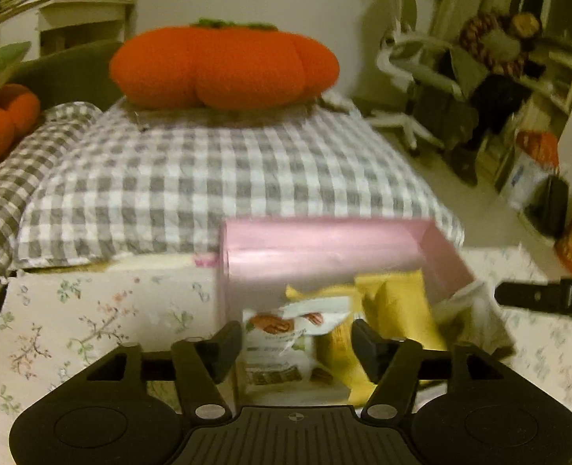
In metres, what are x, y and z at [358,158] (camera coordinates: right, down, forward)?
(0.091, -0.095, 0.357)

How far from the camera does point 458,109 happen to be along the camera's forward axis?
42.56 inches

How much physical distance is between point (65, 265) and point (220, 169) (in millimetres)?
196

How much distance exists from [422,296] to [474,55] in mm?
1619

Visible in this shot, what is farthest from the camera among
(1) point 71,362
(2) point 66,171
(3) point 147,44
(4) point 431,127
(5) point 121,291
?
(4) point 431,127

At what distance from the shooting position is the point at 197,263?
0.286 metres

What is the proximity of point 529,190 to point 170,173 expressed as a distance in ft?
5.489

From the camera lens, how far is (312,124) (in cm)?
43.3

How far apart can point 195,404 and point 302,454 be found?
3.0 cm

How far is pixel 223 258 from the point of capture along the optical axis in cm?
25.7

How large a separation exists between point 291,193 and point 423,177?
1.220m

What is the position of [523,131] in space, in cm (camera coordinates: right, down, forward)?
(128.5, -59.4, 115.0)

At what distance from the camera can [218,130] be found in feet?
1.195

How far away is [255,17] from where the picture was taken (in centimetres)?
152.6

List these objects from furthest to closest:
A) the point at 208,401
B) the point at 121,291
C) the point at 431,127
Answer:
1. the point at 431,127
2. the point at 121,291
3. the point at 208,401

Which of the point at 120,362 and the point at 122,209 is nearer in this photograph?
the point at 120,362

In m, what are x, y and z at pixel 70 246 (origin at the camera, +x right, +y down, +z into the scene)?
(-0.221, 0.010, 0.241)

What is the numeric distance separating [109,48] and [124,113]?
22.5 cm

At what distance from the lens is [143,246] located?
0.906 feet

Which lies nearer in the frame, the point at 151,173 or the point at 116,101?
the point at 151,173

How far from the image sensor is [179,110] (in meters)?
0.368

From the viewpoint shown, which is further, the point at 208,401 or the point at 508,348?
the point at 508,348

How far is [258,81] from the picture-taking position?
1.026 feet
